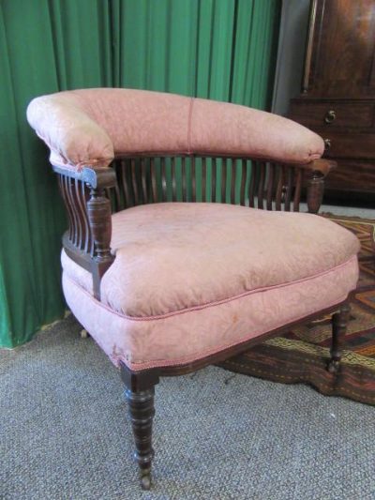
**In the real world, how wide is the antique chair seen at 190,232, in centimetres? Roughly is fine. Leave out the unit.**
66

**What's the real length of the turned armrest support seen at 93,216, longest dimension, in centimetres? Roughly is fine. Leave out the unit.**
26

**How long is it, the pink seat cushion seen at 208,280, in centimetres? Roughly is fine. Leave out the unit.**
60

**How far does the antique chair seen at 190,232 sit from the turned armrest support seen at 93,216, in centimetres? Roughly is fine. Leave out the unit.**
25

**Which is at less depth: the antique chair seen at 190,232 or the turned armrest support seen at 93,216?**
turned armrest support

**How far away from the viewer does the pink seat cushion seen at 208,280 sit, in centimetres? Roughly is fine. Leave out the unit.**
97

